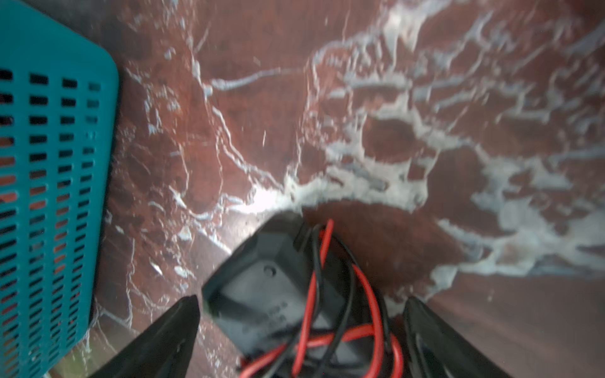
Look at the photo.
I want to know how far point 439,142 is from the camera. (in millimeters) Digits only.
92
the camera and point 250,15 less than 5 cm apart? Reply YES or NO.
NO
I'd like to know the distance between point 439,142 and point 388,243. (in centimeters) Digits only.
4.9
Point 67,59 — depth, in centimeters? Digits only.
12.0
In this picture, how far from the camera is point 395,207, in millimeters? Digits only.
103
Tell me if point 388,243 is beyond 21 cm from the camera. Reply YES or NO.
NO
